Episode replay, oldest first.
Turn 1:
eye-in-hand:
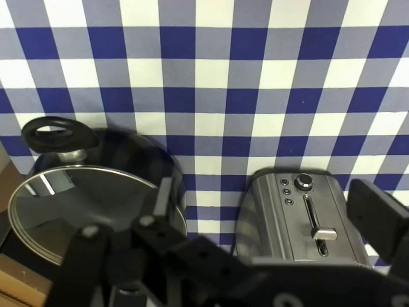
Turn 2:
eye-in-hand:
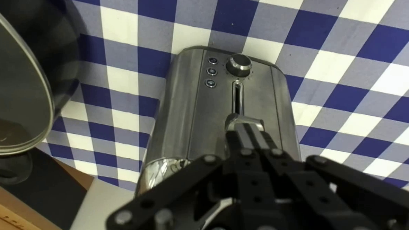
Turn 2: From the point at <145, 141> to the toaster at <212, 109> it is 24.7 cm.
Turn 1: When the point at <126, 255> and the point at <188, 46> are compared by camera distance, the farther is the point at <188, 46>.
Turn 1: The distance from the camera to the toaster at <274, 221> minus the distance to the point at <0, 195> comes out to -59.0 cm.
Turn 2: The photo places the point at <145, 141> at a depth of 45.0 cm.
